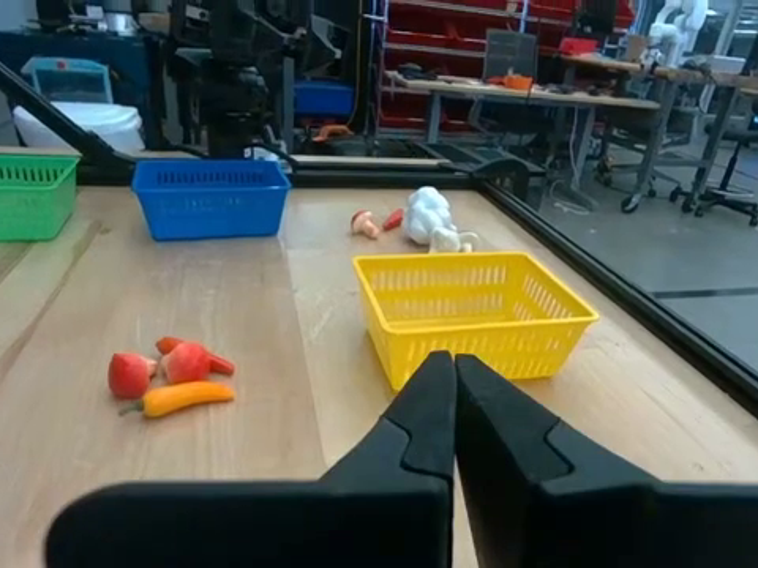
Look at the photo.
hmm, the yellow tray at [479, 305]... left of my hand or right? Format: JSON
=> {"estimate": "right"}
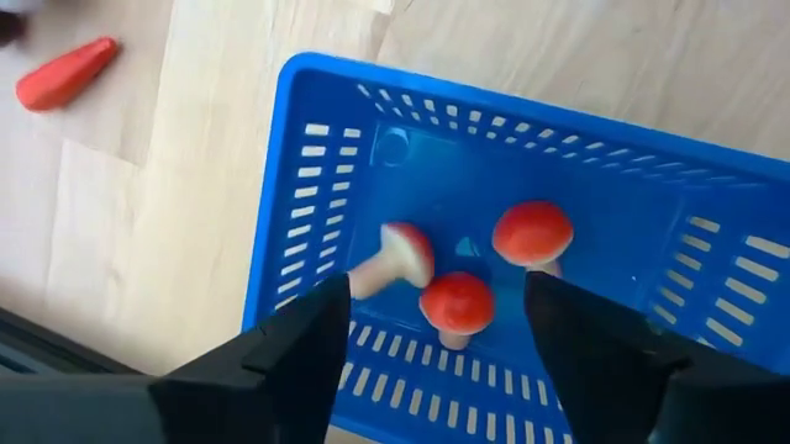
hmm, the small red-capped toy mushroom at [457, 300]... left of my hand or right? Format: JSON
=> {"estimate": "right"}
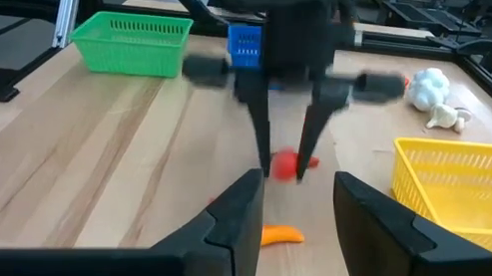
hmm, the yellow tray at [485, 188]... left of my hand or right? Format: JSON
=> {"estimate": "right"}
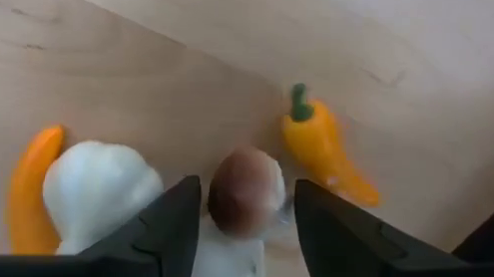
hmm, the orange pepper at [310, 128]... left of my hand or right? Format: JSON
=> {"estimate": "right"}
